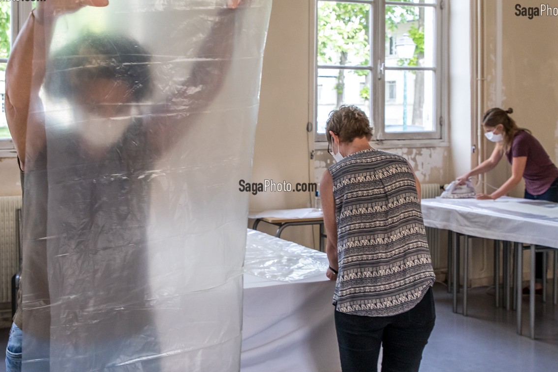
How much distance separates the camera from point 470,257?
5209 millimetres

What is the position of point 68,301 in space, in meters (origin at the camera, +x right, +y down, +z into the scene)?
(-0.35, 0.19, 1.09)

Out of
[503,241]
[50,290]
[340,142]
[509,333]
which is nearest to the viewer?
[50,290]

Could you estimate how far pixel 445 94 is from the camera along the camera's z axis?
5.38 metres

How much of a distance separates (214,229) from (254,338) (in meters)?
0.96

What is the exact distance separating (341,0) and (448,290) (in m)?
2.31

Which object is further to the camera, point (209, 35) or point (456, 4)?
point (456, 4)

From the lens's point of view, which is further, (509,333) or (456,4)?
(456,4)

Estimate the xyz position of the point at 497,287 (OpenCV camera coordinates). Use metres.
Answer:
(1.52, 0.71, 4.64)

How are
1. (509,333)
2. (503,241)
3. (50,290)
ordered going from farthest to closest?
(503,241)
(509,333)
(50,290)

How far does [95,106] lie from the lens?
3.50 feet

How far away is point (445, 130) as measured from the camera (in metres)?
5.37

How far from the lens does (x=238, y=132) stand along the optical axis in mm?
1188

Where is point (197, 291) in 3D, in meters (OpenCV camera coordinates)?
(-0.14, 0.18, 1.16)

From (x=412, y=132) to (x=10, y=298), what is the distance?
316cm

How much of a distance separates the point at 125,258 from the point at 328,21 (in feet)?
13.5

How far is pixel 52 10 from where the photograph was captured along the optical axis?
3.41 feet

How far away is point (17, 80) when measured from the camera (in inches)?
43.9

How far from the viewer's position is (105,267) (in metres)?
1.10

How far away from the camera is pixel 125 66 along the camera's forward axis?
1077mm

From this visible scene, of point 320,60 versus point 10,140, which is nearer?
point 10,140

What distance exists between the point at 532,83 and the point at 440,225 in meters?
1.72

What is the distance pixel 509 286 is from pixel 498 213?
1007mm
